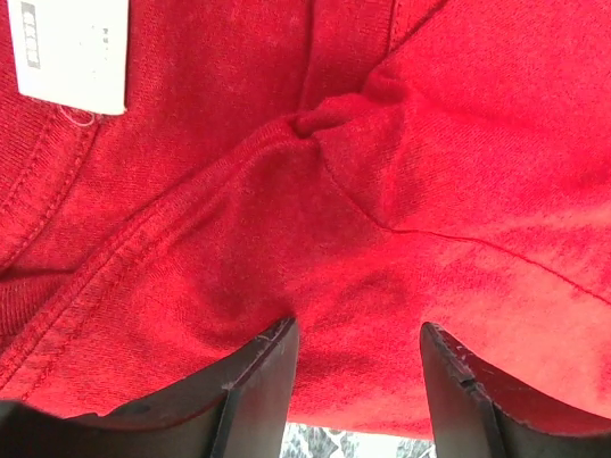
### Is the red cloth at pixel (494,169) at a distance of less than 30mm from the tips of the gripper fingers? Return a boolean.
false

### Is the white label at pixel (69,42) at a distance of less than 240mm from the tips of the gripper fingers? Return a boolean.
true

